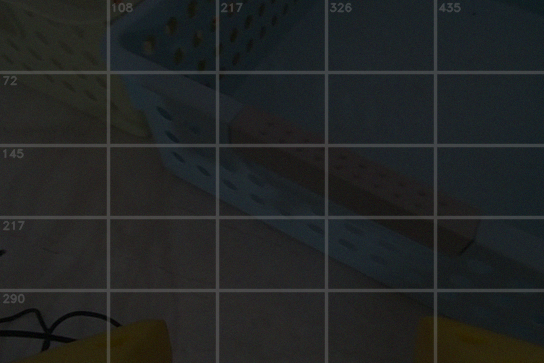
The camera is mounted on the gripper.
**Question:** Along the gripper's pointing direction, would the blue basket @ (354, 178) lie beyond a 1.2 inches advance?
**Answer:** Yes

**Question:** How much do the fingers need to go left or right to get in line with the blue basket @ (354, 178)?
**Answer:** Right by 0.7 inches

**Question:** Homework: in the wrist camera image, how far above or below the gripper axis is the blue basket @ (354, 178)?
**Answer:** Up by 0.8 inches

